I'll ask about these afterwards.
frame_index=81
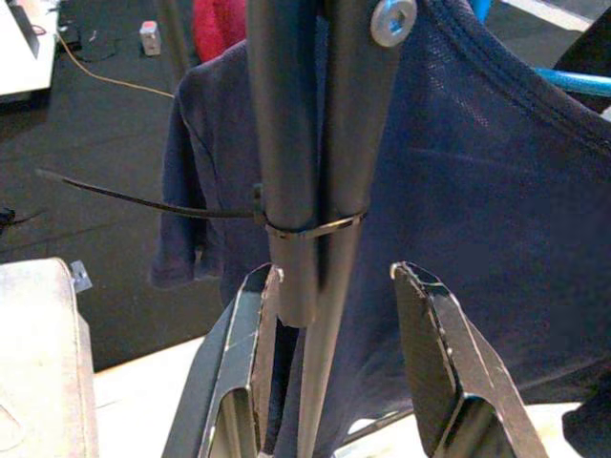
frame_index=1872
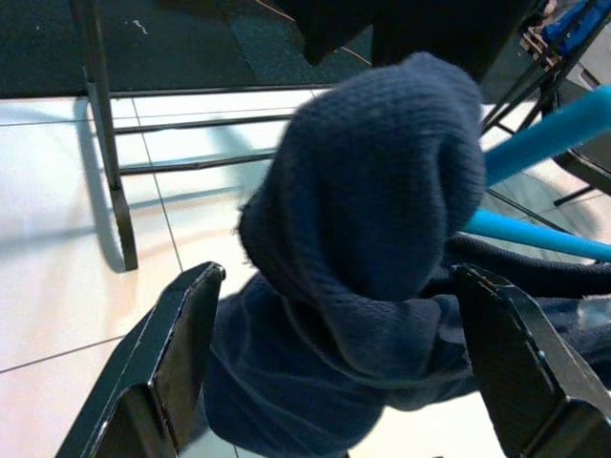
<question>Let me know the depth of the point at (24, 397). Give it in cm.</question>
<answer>62.6 cm.</answer>
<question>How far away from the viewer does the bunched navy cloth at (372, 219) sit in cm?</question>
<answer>7.8 cm.</answer>
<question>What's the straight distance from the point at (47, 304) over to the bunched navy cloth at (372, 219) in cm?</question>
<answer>81.4 cm.</answer>
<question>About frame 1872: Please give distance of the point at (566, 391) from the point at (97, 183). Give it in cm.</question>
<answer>94.0 cm.</answer>
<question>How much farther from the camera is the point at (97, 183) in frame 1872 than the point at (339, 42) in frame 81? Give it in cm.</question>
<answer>76.5 cm.</answer>
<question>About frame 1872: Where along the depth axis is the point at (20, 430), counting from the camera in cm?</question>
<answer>60.2 cm.</answer>
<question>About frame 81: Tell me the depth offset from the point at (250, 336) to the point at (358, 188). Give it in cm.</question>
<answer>3.4 cm.</answer>
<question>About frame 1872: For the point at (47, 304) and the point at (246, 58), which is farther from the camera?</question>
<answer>The point at (246, 58).</answer>
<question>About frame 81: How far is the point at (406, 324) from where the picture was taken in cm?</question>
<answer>9.6 cm.</answer>
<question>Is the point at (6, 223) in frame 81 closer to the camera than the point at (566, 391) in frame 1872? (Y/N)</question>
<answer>N.</answer>
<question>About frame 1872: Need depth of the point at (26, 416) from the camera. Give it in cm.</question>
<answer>61.3 cm.</answer>
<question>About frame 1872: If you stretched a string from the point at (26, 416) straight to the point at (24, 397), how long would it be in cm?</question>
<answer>3.2 cm.</answer>
